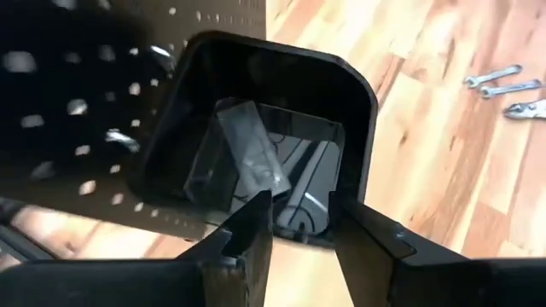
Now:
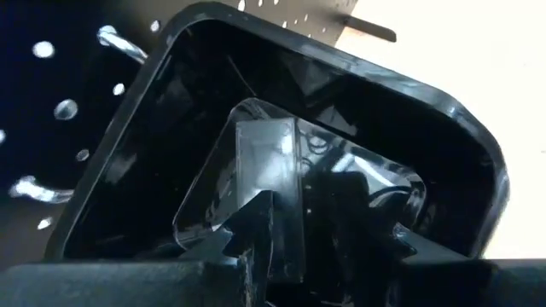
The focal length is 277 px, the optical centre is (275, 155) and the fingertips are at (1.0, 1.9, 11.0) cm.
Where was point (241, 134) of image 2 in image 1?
[222, 118]
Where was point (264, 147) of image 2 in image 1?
[240, 122]
